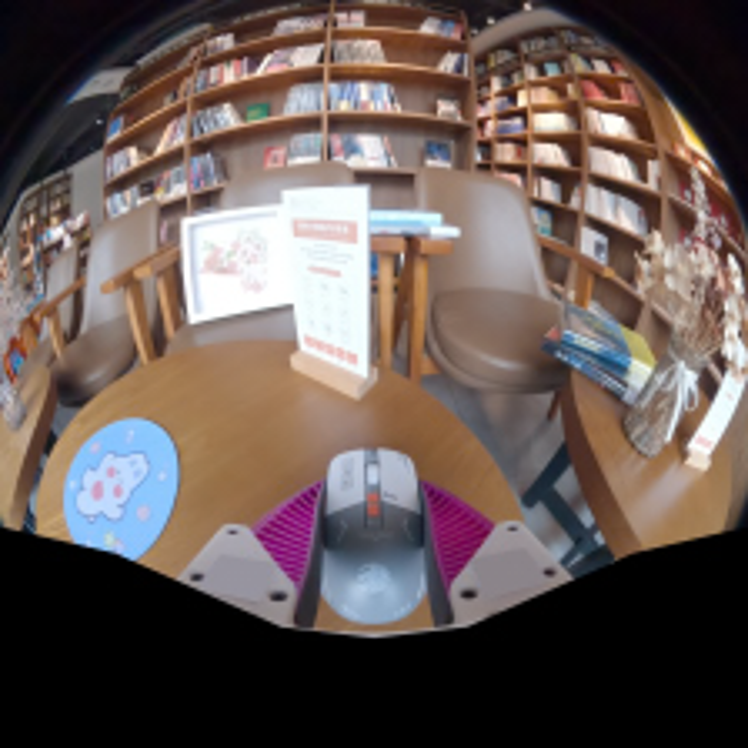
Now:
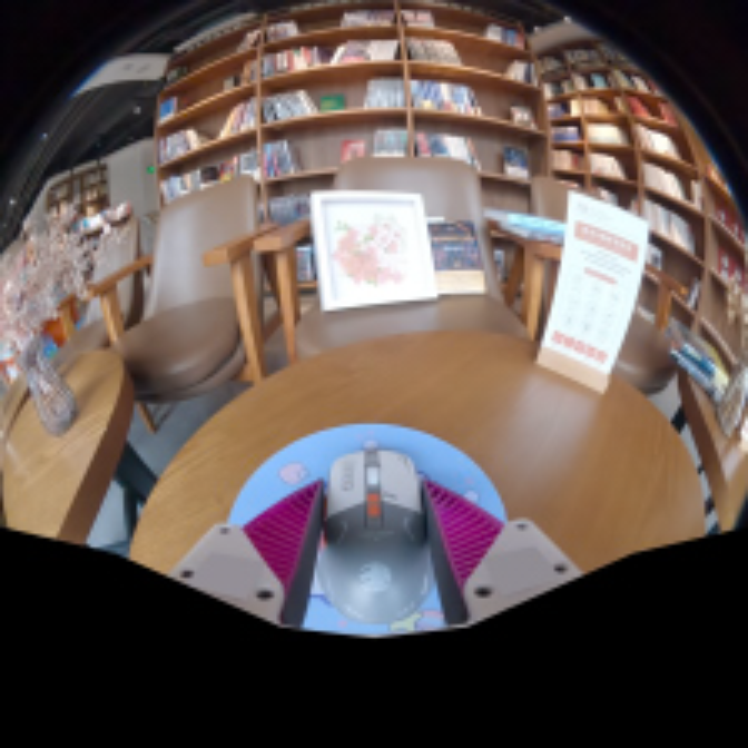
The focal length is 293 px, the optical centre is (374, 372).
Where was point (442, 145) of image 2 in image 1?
[355, 145]
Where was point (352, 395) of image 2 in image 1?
[139, 399]
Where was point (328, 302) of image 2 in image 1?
[193, 316]
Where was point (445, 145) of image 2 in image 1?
[359, 145]
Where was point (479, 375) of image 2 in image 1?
[227, 382]
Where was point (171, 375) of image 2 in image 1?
[86, 384]
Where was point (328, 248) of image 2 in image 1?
[194, 268]
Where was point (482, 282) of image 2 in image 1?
hidden
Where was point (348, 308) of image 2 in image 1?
[212, 320]
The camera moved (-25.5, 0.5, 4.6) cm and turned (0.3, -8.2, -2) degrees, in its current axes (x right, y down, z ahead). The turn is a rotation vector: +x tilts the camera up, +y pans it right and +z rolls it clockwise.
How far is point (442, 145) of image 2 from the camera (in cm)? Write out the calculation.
In image 1: (355, 145)
Lens distortion: too large to triangulate
Depth by eye: about 123.1 cm
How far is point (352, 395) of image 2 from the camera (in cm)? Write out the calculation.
In image 1: (139, 399)
Lens distortion: too large to triangulate
Depth by eye: about 29.8 cm
